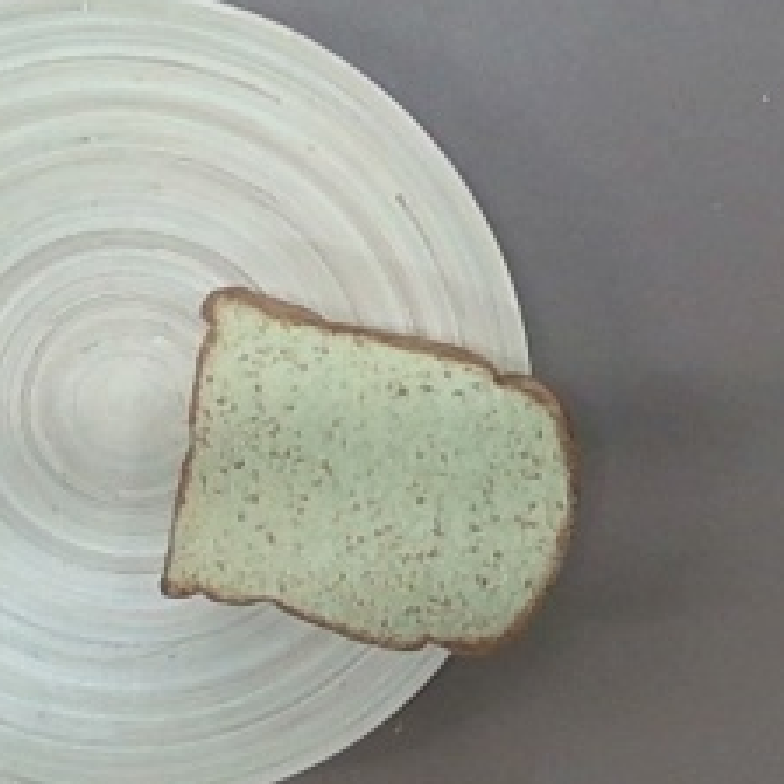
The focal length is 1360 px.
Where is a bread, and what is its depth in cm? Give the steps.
Pixel: (376, 484)
Edge pixels: (190, 438), (568, 529)
Span in the image = sqrt((568 - 190)^2 + (529 - 438)^2) = 389 px
Actual span: about 14.0 cm
Depth = focal length * actual span / span in the image = 1360 * 14.0 / 389 = 48.9 cm
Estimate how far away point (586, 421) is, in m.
0.525
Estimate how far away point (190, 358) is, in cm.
50.7
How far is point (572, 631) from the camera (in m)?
0.539
